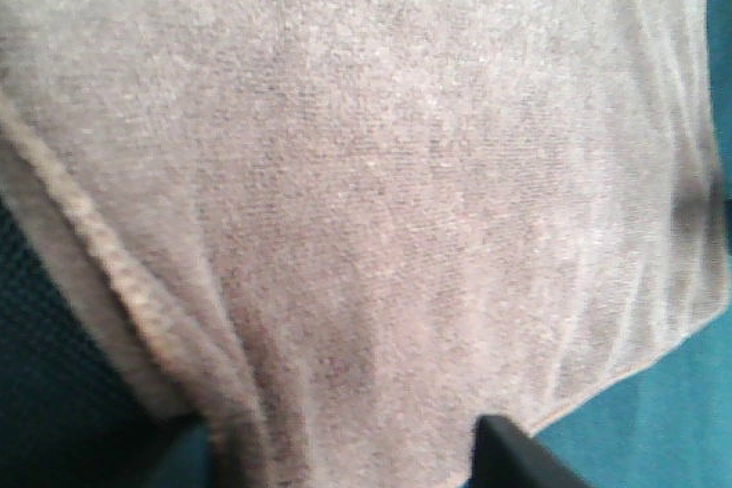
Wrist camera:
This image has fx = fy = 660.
Are you pointing at the towel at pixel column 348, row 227 closely enough that the miss is under 0.05 m? Answer yes or no. -> Yes
Along the tool's pointing axis, how far past the tip is the towel? -> 0.035 m
